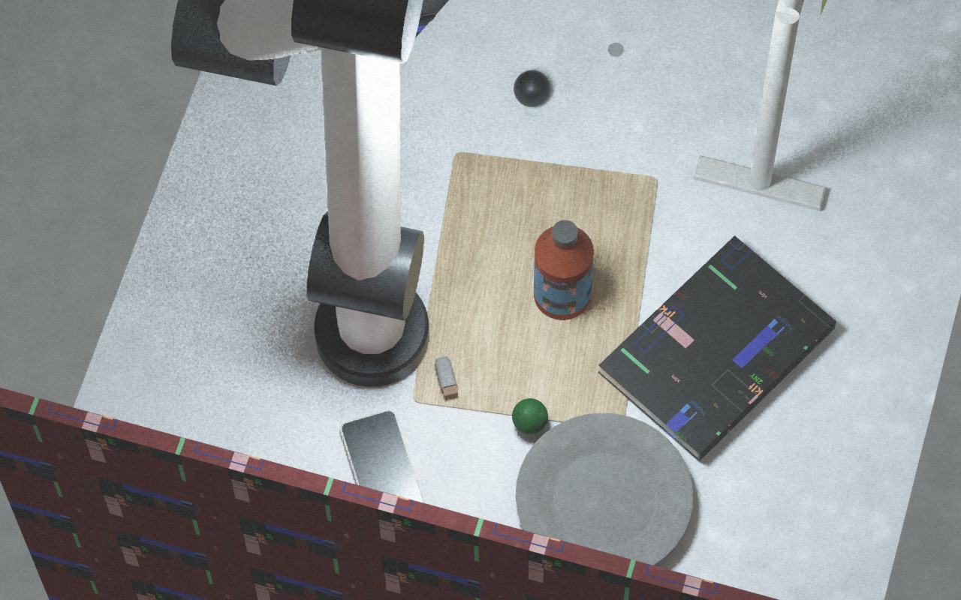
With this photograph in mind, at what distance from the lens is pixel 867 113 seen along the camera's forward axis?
12.325 ft

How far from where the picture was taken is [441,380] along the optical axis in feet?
11.774

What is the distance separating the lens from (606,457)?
356.0 cm

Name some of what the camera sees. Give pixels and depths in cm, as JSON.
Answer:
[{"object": "ball", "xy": [531, 88], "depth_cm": 372.5}, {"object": "phone", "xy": [381, 455], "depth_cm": 355.9}]

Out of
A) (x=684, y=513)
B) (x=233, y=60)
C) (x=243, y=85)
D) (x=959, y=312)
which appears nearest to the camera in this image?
(x=233, y=60)

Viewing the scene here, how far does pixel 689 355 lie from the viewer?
359.2cm

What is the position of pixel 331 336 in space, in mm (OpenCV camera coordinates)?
(-177, 43, 3592)

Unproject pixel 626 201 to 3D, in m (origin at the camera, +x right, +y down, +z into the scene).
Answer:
(0.179, -0.121, 3.704)

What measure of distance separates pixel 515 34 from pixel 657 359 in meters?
0.490

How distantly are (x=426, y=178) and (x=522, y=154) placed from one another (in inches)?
4.85

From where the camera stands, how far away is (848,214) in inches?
145.57

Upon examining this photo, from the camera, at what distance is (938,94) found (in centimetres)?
376.8

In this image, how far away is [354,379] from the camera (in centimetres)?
358.4

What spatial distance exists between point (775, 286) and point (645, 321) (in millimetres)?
164

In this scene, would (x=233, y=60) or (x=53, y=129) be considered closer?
(x=233, y=60)

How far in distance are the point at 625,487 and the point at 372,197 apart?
1.705ft

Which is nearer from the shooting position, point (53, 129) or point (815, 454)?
point (815, 454)

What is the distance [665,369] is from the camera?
11.761ft
